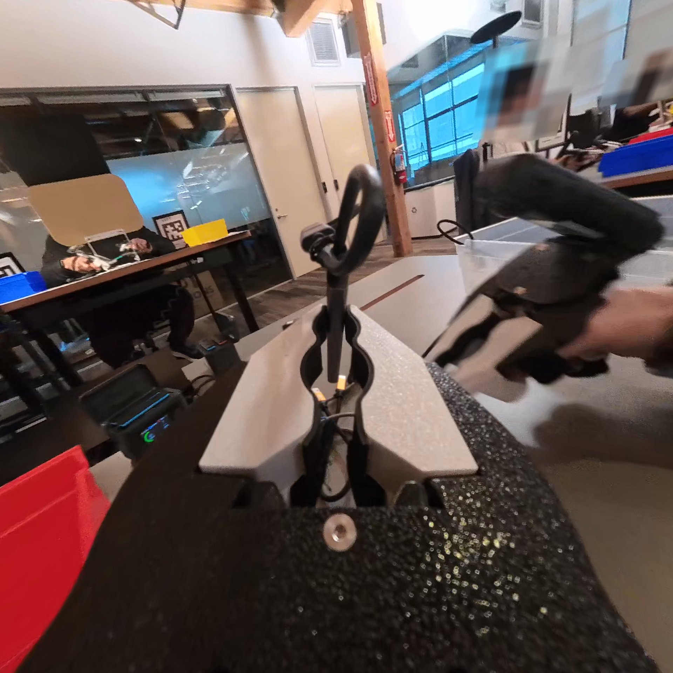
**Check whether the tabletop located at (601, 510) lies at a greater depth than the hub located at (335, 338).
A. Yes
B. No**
A.

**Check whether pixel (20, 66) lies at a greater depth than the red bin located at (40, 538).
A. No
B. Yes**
B.

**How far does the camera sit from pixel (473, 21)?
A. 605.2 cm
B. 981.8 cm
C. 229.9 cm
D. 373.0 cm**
D.

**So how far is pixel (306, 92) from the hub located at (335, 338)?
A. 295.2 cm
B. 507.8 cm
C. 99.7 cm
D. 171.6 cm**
B.

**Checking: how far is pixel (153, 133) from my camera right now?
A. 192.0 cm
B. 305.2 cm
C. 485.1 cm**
B.

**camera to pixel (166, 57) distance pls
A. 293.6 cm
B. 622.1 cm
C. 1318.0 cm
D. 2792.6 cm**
A.

